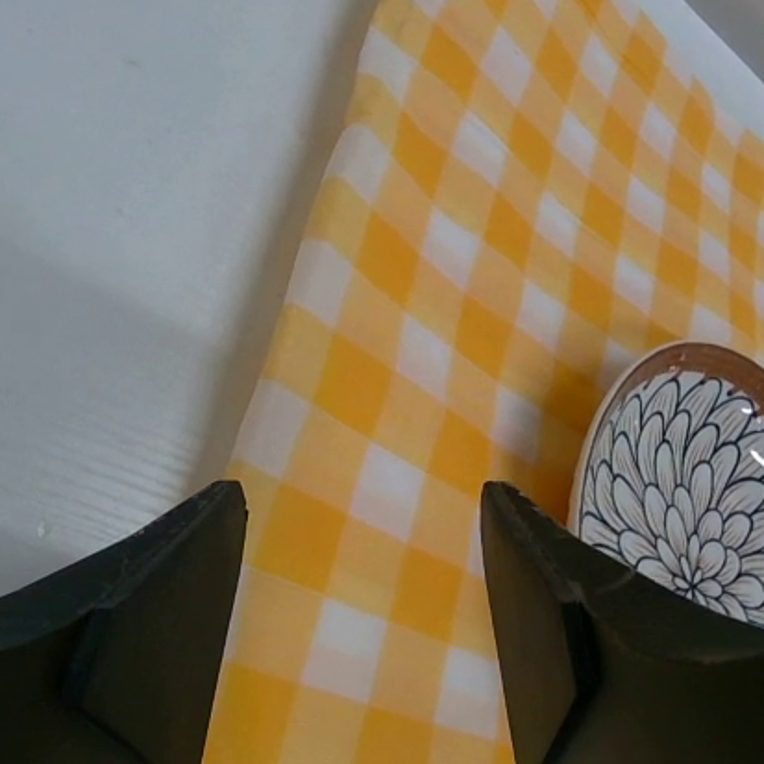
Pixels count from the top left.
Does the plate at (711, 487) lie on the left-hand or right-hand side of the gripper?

right

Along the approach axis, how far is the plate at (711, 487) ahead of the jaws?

approximately 4.2 in

